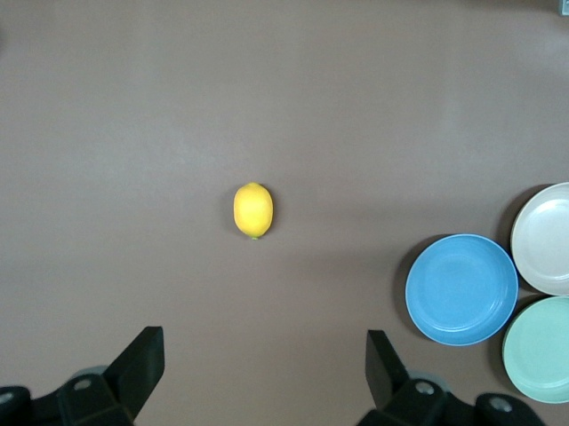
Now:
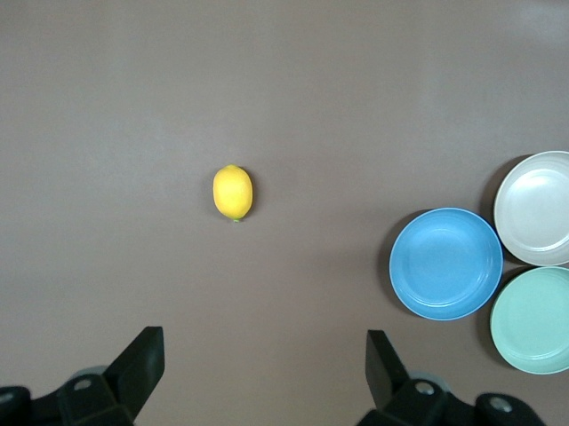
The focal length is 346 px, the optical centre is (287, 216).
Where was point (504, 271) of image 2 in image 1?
[519, 298]
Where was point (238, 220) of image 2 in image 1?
[257, 238]
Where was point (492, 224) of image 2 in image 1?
[508, 251]
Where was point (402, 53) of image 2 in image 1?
[427, 78]
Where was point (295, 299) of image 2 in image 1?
[309, 319]
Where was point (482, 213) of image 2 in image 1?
[499, 240]
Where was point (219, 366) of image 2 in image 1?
[229, 383]
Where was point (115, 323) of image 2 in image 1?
[125, 336]
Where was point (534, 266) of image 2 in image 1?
[549, 295]
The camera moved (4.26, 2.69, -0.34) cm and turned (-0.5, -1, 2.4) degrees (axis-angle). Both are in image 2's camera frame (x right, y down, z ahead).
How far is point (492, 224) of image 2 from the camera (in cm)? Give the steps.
Match in image 1: (508, 251)
Lens distortion: small
Corrected for the turn = (508, 251) rotated by (0.5, 1, -2.4) degrees = (518, 239)
Shift in x = 518 - 492 = 26 px
Pixels from centre = 518 - 287 = 231 px
Depth = (focal length · move right - pixels from centre · move ahead) / shift = (346 · 4.26 - 231 · (-0.34)) / 26 = (1473.96 - (-78.54)) / 26 = 1552.5 / 26 = 59.7 cm
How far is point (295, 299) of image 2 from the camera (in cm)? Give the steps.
Match in image 1: (309, 319)
Lens distortion: small
Corrected for the turn = (309, 319) rotated by (0.5, 1, -2.4) degrees = (319, 315)
Shift in x = 319 - 295 = 24 px
Pixels from centre = 319 - 287 = 32 px
Depth = (focal length · move right - pixels from centre · move ahead) / shift = (346 · 4.26 - 32 · (-0.34)) / 24 = (1473.96 - (-10.88)) / 24 = 1484.84 / 24 = 61.9 cm
